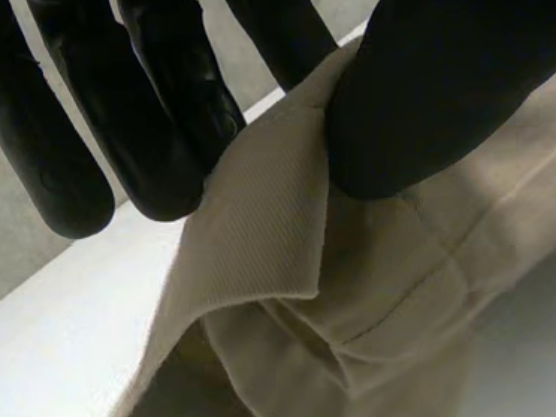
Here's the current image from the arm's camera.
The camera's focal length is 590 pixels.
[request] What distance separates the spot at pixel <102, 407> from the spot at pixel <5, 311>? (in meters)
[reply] 0.378
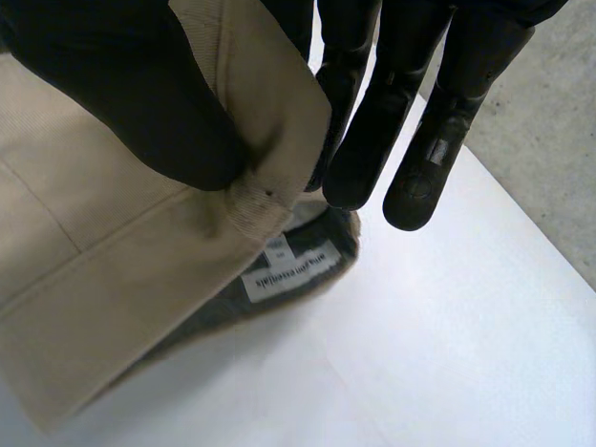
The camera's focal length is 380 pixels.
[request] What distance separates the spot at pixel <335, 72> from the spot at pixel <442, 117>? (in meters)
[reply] 0.041
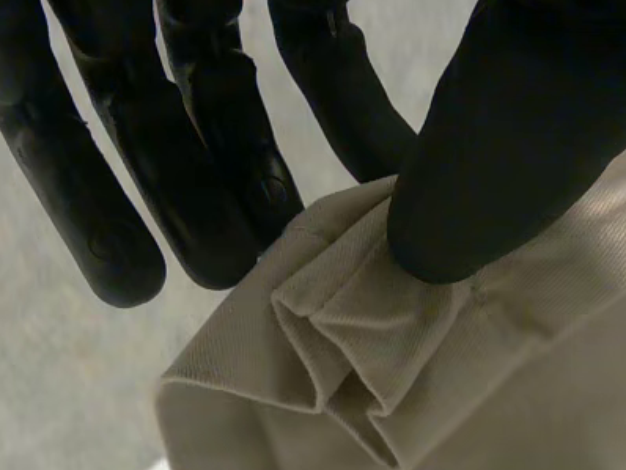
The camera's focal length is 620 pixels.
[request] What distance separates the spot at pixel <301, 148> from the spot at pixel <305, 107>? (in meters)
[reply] 0.050
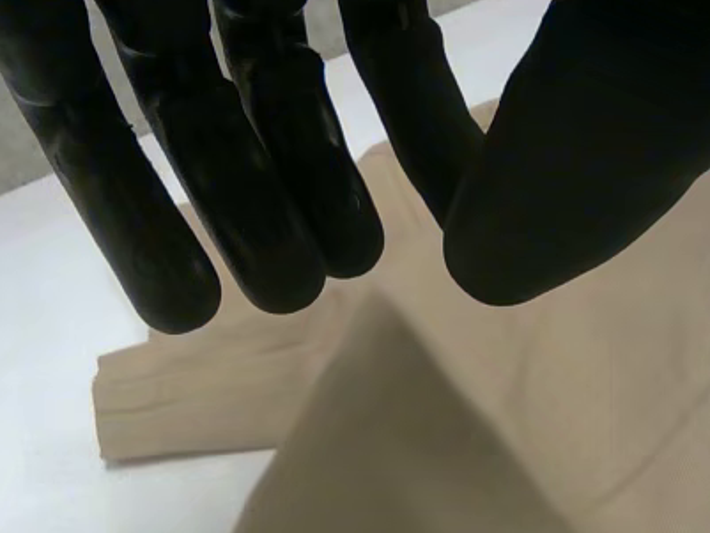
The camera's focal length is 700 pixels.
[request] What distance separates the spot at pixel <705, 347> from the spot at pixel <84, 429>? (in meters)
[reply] 0.285
